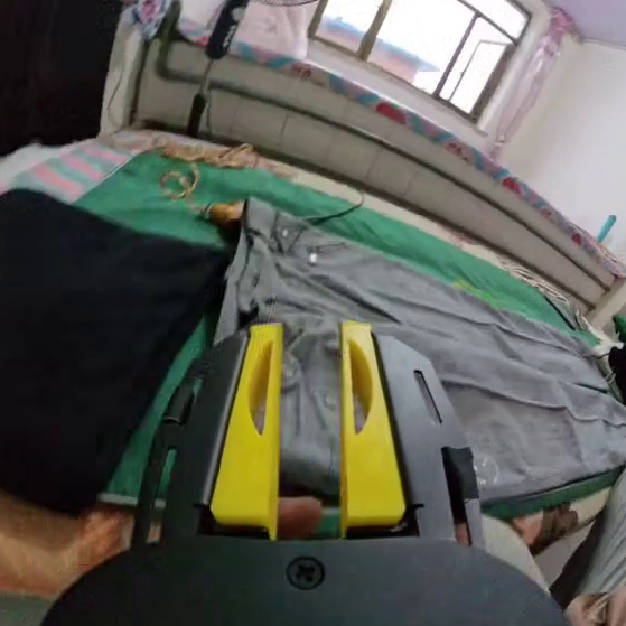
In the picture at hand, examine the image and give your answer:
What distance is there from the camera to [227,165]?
0.68m

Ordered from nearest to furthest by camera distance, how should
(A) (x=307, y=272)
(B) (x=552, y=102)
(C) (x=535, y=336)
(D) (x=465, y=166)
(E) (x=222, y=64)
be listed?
(A) (x=307, y=272), (C) (x=535, y=336), (E) (x=222, y=64), (D) (x=465, y=166), (B) (x=552, y=102)

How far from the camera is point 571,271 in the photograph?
76.53 inches

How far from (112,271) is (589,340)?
1450 mm

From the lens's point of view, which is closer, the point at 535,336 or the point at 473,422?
the point at 473,422

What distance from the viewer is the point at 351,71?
273.6 cm

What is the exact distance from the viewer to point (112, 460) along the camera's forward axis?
169mm

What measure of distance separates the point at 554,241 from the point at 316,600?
2.44 m

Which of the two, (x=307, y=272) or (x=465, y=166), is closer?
(x=307, y=272)

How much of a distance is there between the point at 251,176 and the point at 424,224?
630mm

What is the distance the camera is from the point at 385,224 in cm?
78.6

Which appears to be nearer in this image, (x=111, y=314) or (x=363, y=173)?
(x=111, y=314)

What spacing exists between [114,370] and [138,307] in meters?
0.07

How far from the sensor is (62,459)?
5.74 inches

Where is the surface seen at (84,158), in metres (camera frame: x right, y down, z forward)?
(-0.450, -0.313, 0.489)

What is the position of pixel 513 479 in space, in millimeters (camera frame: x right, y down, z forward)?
(229, 186, 284)

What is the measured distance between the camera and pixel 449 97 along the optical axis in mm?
3095

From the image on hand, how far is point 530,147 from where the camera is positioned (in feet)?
10.28

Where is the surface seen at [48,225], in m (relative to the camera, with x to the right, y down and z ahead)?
(-0.304, -0.106, 0.283)

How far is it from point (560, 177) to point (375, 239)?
141.25 inches

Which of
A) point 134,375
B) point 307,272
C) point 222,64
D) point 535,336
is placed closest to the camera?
point 134,375

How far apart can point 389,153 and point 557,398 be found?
4.248ft

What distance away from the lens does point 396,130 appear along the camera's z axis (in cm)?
129.7
